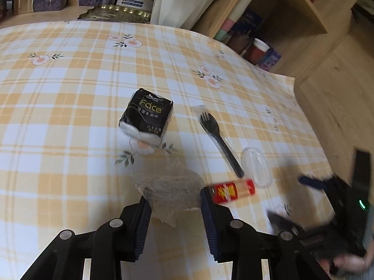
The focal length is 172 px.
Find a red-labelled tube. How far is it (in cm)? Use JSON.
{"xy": [232, 191], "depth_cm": 18.6}
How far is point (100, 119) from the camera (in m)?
0.18
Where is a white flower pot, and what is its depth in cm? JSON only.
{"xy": [177, 4], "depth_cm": 32.9}
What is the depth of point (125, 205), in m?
0.14
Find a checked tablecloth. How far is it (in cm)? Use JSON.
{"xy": [37, 118], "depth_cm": 14.2}
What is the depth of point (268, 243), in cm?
6.0
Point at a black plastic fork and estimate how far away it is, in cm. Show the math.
Pixel: (220, 143)
Endpoints: (201, 112), (244, 173)
Span in pixels = √((244 - 201)² + (173 - 112)²) = 75 px
Actual span ≈ 10.4 cm
Depth = focal length × actual span / span in pixels = 172 × 10.4 / 75 = 23.9 cm
